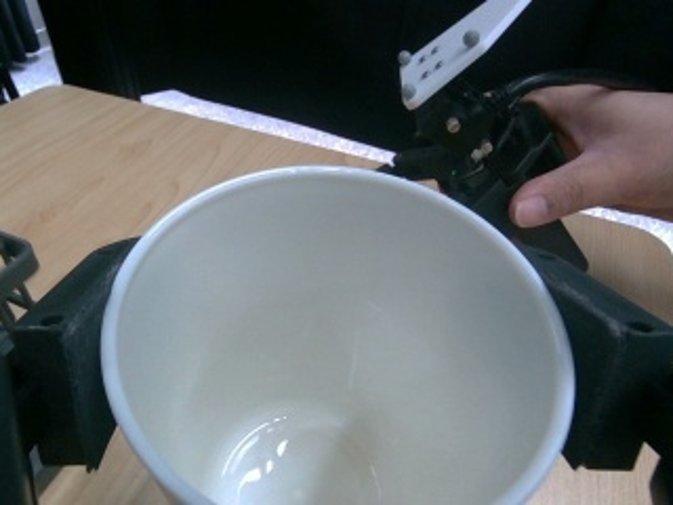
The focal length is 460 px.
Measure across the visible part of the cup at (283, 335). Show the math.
Real size: about 7.1 cm
Edge pixels: (104, 335), (566, 335)
Size in pixels = 566 - 104 = 462 px
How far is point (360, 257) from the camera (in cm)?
9.7
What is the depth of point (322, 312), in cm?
10.8
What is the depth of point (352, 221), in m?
0.09
